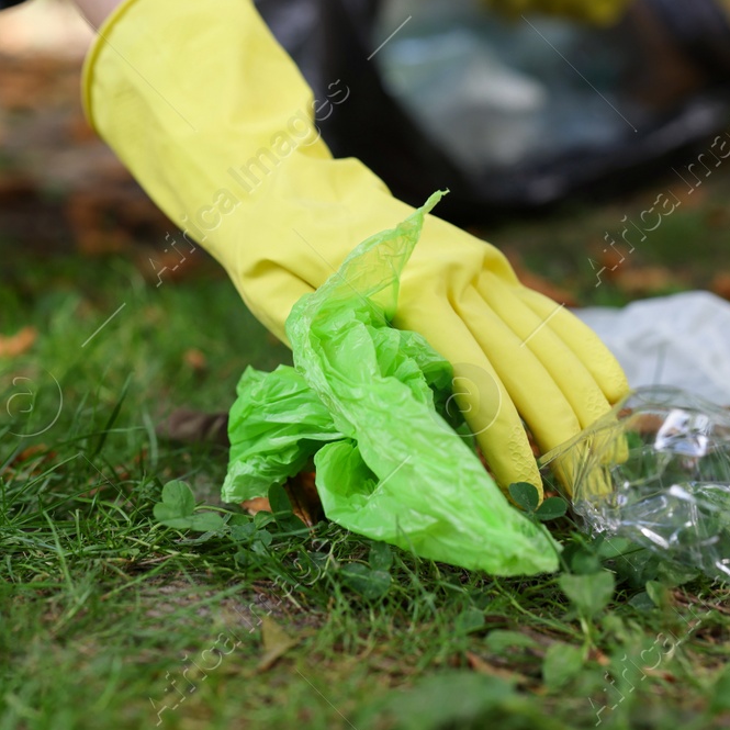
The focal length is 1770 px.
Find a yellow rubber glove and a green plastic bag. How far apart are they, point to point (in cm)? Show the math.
Yellow rubber glove: pixel (321, 209), depth: about 71.8 cm
Green plastic bag: pixel (377, 426), depth: about 64.3 cm
Difference across the image: about 8.0 cm
Depth difference = 71.8 - 64.3 = 7.5 cm
Distance = sqrt(difference across the image^2 + depth difference^2) = sqrt(8.0^2 + 7.5^2) = 11.0 cm
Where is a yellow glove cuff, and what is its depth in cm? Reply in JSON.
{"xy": [124, 17], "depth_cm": 74.6}
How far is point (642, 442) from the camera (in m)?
0.701
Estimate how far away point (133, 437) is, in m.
0.754
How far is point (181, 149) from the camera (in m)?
0.731
